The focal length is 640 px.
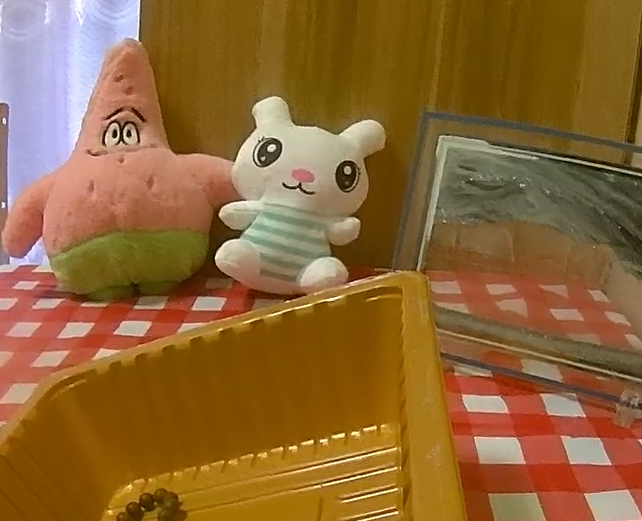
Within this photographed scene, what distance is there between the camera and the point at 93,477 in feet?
0.868

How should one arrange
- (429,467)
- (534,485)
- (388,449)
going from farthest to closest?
(534,485) → (388,449) → (429,467)

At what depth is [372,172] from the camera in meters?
0.616

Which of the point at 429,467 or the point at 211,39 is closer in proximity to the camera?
the point at 429,467

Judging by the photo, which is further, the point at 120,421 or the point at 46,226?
the point at 46,226

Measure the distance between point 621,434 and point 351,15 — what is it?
44.1cm

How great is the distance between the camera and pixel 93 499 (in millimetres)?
259

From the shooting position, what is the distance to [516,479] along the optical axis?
0.314 meters

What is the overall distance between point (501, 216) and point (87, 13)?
1.317 metres

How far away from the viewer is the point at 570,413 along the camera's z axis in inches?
14.83

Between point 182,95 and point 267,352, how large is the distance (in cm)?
42.2

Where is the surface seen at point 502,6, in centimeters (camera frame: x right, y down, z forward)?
(16.0, -25.0, 56.3)

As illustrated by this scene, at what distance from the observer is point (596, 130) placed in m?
0.587

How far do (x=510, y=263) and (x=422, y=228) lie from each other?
6.5cm

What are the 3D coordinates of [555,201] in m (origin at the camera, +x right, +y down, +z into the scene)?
(0.150, -0.043, 0.399)

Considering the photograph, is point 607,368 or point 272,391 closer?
point 272,391

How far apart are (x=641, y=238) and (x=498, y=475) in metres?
0.181

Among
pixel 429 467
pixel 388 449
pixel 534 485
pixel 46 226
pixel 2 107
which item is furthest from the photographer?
pixel 2 107

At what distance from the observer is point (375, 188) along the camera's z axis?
2.034ft

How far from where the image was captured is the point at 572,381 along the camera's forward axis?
39.2cm

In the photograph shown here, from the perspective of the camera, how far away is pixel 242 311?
542mm

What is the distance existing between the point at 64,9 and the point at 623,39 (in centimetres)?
130.0

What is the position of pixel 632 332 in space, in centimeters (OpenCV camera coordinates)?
(19.8, 4.0, 37.5)
